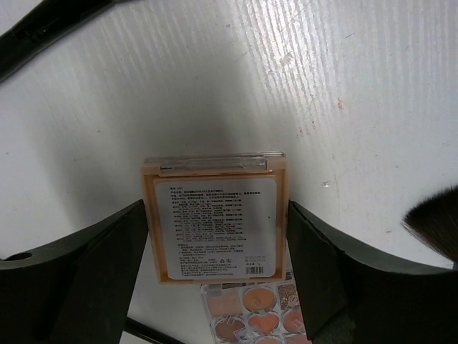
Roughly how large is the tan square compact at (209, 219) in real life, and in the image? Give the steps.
Real size ≈ 6.7 cm
Opposite edges: (149, 222), (286, 216)
Size in the image = sqrt((286 - 149)^2 + (222 - 216)^2) = 137 px
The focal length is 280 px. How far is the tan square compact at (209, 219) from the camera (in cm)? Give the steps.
Depth = focal length * real size / size in the image = 280 * 6.7 / 137 = 13.7 cm
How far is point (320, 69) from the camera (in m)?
0.124
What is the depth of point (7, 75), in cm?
12.6
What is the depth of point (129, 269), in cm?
11.9
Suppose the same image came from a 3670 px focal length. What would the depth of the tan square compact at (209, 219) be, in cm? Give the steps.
Depth = focal length * real size / size in the image = 3670 * 6.7 / 137 = 179.5 cm
